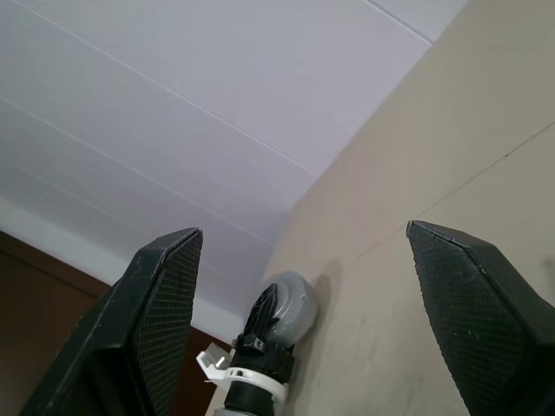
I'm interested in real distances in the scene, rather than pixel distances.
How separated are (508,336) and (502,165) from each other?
22.6 cm

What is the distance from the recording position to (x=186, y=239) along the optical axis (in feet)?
0.294

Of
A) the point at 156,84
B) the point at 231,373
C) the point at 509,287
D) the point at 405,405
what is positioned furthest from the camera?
the point at 156,84

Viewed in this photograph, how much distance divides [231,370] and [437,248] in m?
0.313

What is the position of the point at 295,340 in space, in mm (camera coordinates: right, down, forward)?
(19, 141, 365)

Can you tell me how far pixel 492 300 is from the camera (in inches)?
2.53

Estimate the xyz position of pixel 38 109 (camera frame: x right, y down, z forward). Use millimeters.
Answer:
(-621, -256, 877)

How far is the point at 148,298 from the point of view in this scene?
0.065m

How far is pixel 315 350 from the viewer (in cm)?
37.2

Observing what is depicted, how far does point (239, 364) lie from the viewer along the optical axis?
347 mm

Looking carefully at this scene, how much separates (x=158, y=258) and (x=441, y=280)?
0.067 m

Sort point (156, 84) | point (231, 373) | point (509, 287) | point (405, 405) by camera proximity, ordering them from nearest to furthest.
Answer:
1. point (509, 287)
2. point (405, 405)
3. point (231, 373)
4. point (156, 84)

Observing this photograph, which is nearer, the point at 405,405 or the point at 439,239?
the point at 439,239

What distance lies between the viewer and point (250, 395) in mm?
326

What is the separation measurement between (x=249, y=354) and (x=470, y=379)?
30.5 centimetres

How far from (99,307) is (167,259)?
0.017 m

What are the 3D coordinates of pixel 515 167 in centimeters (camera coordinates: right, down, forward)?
(16.1, -2.8, 23.2)

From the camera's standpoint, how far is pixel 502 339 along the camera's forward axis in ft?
0.204

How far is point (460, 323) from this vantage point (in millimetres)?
75

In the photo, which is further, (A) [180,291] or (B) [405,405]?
(B) [405,405]

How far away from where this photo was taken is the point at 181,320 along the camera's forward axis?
8.1 cm

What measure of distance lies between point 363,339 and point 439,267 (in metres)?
0.233
